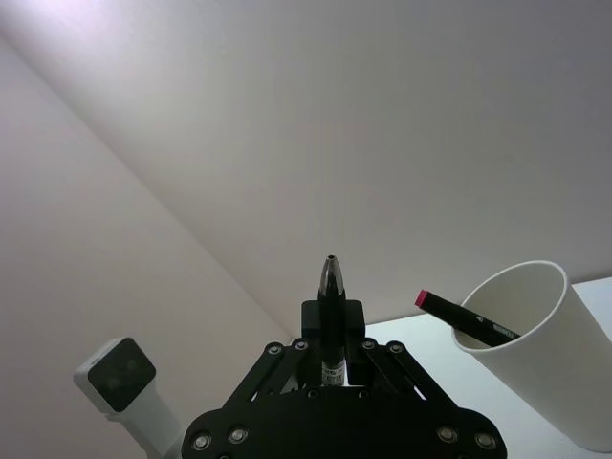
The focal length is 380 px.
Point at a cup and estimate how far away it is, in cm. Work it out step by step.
Pixel: (557, 367)
Edges: (521, 396), (589, 312)
Size in pixels = √((589 - 521)² + (396 - 312)²) = 108 px
True size ≈ 7.1 cm
Depth = focal length × true size / size in pixels = 380 × 7.1 / 108 = 25.0 cm
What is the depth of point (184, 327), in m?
0.91
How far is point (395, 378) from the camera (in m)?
0.13
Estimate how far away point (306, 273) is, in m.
0.77
